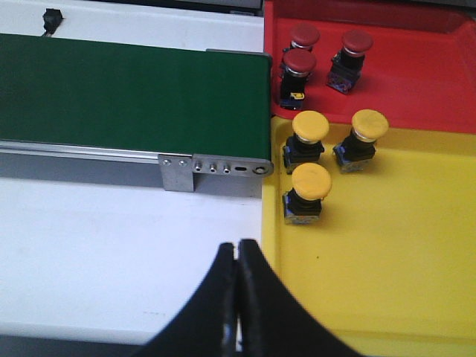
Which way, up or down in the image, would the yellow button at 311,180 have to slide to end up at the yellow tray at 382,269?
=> Down
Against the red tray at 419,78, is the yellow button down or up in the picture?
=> Down
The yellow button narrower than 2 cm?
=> No
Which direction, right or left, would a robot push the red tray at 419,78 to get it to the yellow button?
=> Left
